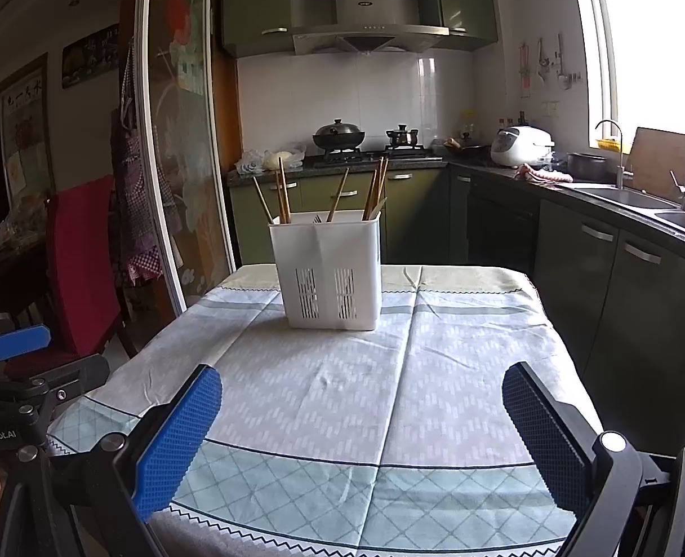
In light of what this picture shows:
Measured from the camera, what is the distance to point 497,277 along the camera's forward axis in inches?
23.48

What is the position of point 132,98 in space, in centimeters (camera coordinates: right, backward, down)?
(-85.9, -107.4, -71.8)

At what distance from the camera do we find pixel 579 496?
2.19 inches

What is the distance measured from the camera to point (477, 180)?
152.9 centimetres

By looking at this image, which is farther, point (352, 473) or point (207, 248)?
point (207, 248)

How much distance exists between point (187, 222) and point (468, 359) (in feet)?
3.941

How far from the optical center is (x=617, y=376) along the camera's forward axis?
0.741 meters

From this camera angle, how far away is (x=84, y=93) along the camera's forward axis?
6.288 ft

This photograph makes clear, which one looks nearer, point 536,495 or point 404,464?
point 536,495

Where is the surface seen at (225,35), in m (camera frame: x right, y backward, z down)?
(-0.708, -1.598, -1.421)

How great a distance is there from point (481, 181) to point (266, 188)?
1.131m

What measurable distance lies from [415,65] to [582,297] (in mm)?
2005

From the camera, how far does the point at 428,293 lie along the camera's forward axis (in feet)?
1.840

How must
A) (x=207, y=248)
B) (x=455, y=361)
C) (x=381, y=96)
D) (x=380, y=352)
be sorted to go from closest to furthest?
(x=455, y=361) → (x=380, y=352) → (x=207, y=248) → (x=381, y=96)

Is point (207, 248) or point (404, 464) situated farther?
point (207, 248)

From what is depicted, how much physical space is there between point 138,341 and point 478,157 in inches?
92.57

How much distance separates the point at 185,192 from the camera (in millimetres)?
1255

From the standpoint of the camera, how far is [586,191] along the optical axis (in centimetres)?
96.1

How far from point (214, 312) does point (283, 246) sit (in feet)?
0.691

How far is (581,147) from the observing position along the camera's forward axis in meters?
1.361

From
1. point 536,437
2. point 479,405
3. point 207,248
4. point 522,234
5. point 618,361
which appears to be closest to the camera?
point 536,437

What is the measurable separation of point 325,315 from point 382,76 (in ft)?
7.287

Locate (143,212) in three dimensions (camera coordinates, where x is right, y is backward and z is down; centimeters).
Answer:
(-79.0, -119.6, -25.8)
